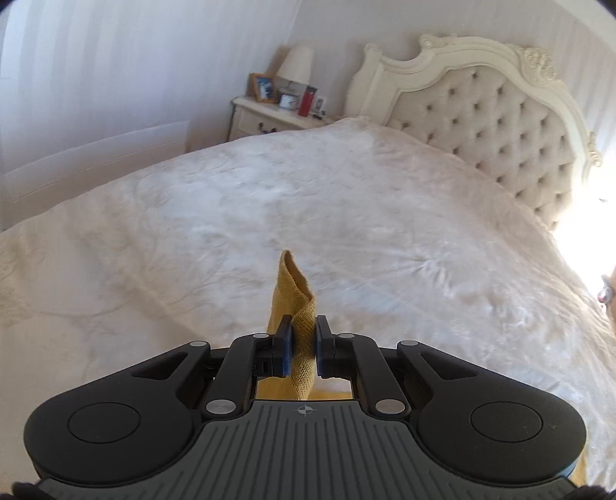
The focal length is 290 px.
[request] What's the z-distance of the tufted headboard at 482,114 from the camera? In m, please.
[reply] 1.19 metres
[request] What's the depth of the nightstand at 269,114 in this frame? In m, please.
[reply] 1.38 metres
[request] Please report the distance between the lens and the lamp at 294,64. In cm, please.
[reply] 139 centimetres
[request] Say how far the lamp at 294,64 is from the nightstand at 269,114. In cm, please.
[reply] 39 centimetres
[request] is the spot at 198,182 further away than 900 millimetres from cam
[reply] no
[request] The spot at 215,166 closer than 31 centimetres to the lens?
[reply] no
